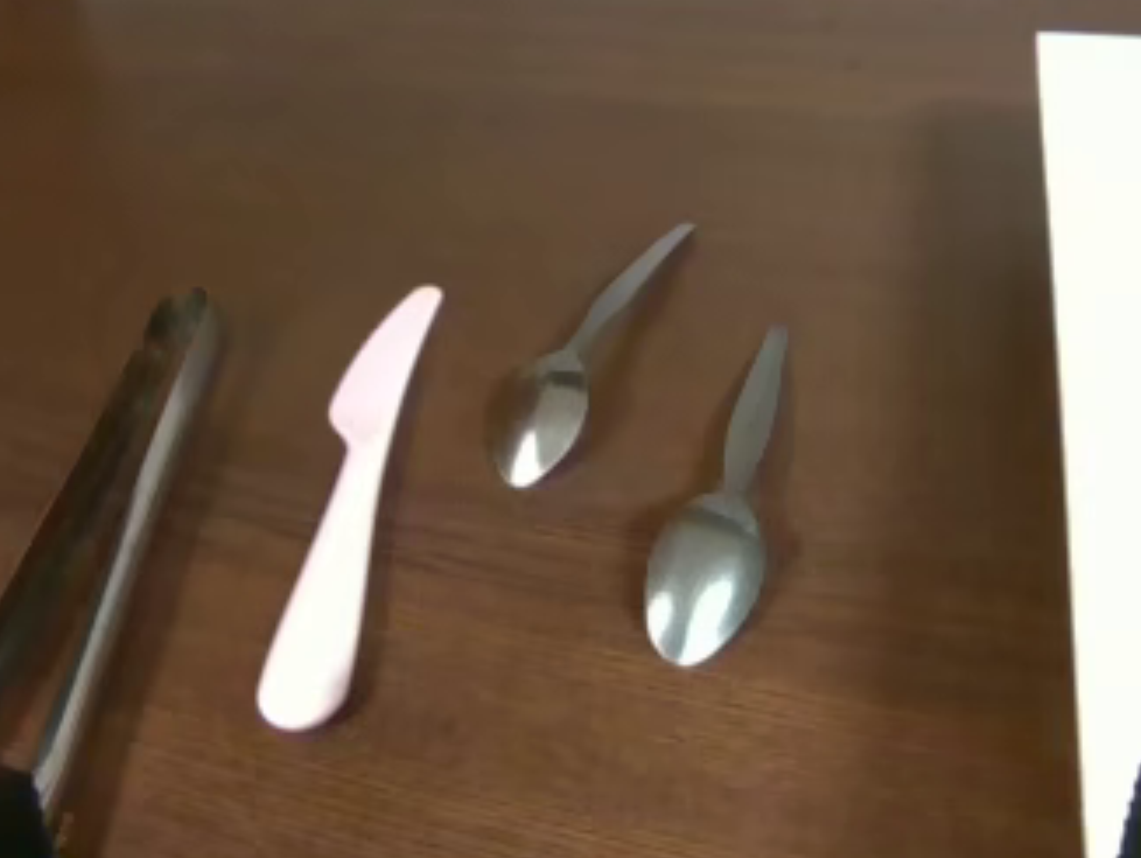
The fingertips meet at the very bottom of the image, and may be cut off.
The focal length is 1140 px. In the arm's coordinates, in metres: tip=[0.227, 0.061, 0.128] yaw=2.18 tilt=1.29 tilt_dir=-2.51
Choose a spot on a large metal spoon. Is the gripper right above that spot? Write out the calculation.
Large metal spoon: pixel (547, 390)
Where the gripper would land: below the picture
Error right in the picture ≈ -0.022 m
Error up in the picture ≈ 0.202 m
Picture right, in the arm's axes = (cos(yaw), sin(yaw)) = (cos(2.18), sin(2.18)) = (-0.572, 0.820)
Picture up, in the arm's axes = (-sin(yaw), cos(yaw)) = (-0.820, -0.572)
Move = error right × picture right + error up × picture up = -0.022 × (-0.572, 0.820) + 0.202 × (-0.820, -0.572) = (-0.153, -0.134) m
New position = tip + move = (0.227, 0.061) + (-0.153, -0.134) = (0.074, -0.073) m
Length of the move = √((-0.153)² + (-0.134)²) = 0.203 m
Lined up (within 0.02 m)? 0.203 ≥ 0.02, so no
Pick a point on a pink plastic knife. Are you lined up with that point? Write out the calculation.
Pink plastic knife: pixel (316, 642)
Where the gripper would land: below the picture
Error right in the picture ≈ -0.077 m
Error up in the picture ≈ 0.121 m
Picture right, in the arm's axes = (cos(yaw), sin(yaw)) = (cos(2.18), sin(2.18)) = (-0.572, 0.820)
Picture up, in the arm's axes = (-sin(yaw), cos(yaw)) = (-0.820, -0.572)
Move = error right × picture right + error up × picture up = -0.077 × (-0.572, 0.820) + 0.121 × (-0.820, -0.572) = (-0.055, -0.132) m
New position = tip + move = (0.227, 0.061) + (-0.055, -0.132) = (0.172, -0.071) m
Length of the move = √((-0.055)² + (-0.132)²) = 0.143 m
Lined up (within 0.02 m)? 0.143 ≥ 0.02, so no
